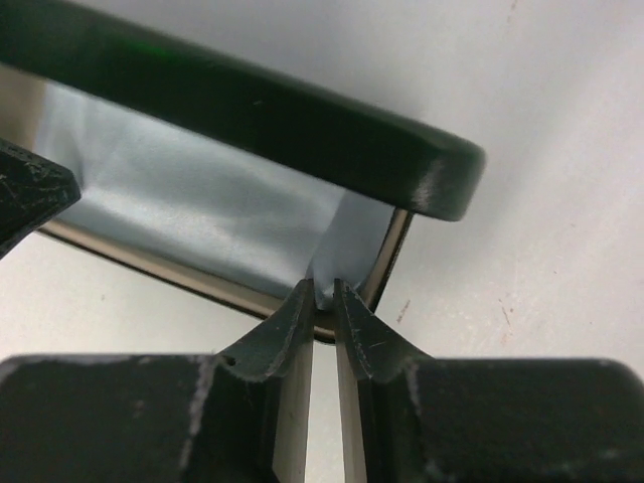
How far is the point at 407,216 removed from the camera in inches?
5.55

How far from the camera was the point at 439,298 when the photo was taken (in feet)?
0.50

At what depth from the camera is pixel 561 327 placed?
148mm

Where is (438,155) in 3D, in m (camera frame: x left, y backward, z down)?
(-0.019, -0.068, -0.015)

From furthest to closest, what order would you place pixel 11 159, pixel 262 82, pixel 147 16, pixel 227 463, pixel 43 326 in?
1. pixel 43 326
2. pixel 147 16
3. pixel 11 159
4. pixel 262 82
5. pixel 227 463

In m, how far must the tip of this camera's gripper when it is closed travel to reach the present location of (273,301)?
0.02

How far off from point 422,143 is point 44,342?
19.2cm

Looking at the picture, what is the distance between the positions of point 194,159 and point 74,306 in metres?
0.09

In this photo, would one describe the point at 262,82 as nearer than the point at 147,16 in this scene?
Yes

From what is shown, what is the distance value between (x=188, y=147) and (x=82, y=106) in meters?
0.05

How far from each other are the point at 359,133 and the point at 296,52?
8.9 centimetres

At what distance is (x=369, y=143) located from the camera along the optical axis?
2.71 inches

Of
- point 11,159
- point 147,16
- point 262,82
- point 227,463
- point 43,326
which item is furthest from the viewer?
point 43,326

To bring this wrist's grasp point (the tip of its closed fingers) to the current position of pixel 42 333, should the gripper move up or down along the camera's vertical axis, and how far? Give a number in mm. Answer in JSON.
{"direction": "down", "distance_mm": 24}

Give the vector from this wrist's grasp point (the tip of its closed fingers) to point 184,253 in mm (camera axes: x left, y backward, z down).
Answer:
(55, -8, -13)

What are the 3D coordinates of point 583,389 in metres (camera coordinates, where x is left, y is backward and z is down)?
(-0.022, -0.033, 0.012)

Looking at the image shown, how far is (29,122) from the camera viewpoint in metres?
0.15

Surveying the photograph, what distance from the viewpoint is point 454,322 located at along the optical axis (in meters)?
0.15

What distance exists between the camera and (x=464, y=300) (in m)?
0.15

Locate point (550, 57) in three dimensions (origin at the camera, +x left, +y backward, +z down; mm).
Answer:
(-76, -132, -63)

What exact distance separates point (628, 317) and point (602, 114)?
75 millimetres

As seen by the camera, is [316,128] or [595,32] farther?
[595,32]

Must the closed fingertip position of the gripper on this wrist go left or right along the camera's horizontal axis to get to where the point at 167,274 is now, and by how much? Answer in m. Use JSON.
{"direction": "left", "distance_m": 0.063}

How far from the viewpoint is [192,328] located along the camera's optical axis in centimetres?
16.5

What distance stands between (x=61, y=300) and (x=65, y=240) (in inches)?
1.13

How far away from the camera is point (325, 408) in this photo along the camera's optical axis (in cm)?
16.6

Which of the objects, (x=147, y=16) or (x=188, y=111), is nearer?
(x=188, y=111)
